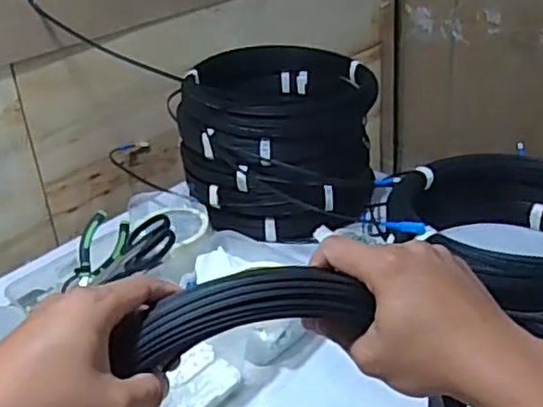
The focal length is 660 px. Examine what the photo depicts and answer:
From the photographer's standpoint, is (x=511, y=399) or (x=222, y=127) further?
(x=222, y=127)

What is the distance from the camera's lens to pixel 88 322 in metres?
0.346

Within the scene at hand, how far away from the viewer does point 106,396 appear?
33.9 centimetres

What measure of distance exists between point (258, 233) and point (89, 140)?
1.243 ft

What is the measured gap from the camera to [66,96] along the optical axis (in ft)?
3.464

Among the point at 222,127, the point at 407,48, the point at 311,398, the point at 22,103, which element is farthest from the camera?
the point at 407,48

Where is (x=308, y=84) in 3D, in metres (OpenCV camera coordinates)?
(0.060, -0.194, 1.075)

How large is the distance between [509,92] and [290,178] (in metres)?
0.831

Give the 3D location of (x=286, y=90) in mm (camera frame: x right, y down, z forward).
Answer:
(24, -186, 1080)

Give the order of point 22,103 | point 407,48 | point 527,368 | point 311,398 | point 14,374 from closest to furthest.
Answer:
1. point 14,374
2. point 527,368
3. point 311,398
4. point 22,103
5. point 407,48

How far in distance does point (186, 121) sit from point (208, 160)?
81 mm

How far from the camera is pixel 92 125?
3.643 ft

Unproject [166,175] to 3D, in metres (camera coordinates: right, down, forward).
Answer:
(-0.197, -0.053, 1.240)

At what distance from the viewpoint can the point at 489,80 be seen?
149.6 cm

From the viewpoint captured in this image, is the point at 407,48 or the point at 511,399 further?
the point at 407,48

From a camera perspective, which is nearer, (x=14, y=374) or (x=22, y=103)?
(x=14, y=374)

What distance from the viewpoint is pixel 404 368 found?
0.385m

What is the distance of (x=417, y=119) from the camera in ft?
5.518

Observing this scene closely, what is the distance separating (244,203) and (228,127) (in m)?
0.107

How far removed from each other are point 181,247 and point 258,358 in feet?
0.585

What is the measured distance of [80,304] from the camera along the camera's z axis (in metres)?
0.352

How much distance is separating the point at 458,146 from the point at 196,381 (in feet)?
3.729

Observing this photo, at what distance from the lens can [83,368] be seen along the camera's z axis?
33.5 centimetres
